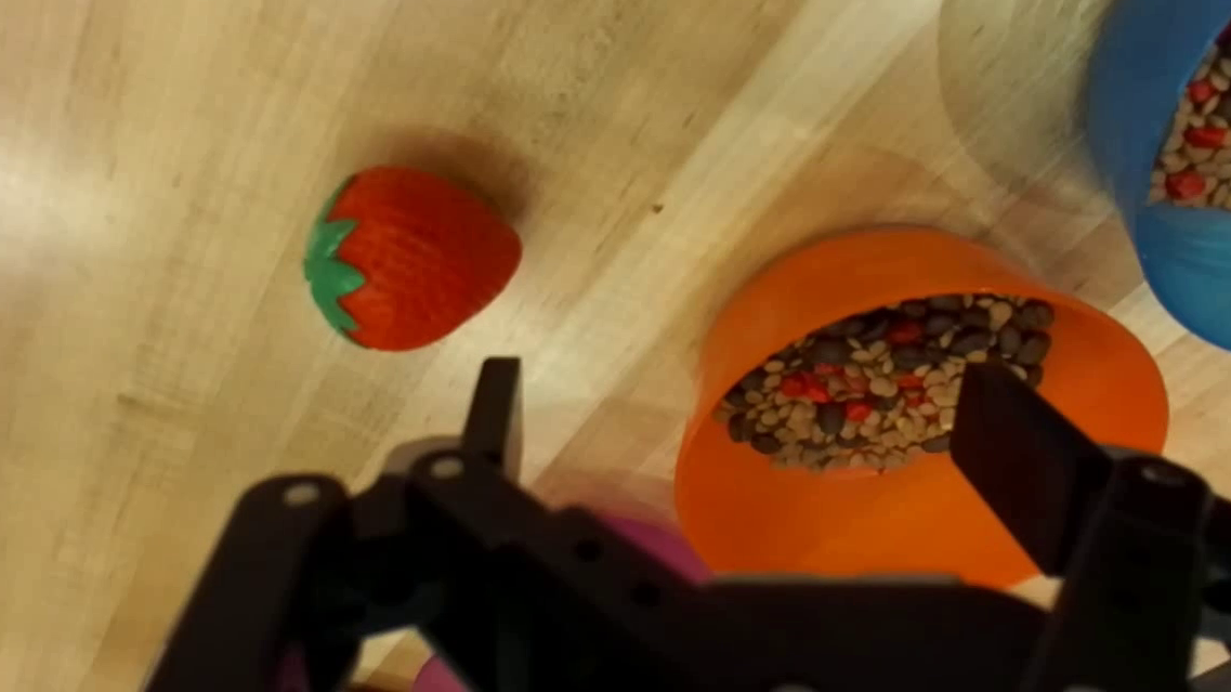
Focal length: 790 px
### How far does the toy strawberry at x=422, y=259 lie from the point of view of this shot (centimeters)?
About 17.8 cm from the camera.

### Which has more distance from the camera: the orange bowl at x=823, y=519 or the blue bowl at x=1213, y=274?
The orange bowl is the more distant one.

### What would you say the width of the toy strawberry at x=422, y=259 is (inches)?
roughly 1.8 in

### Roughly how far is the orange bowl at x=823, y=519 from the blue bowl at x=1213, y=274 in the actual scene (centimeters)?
About 12.8 cm.

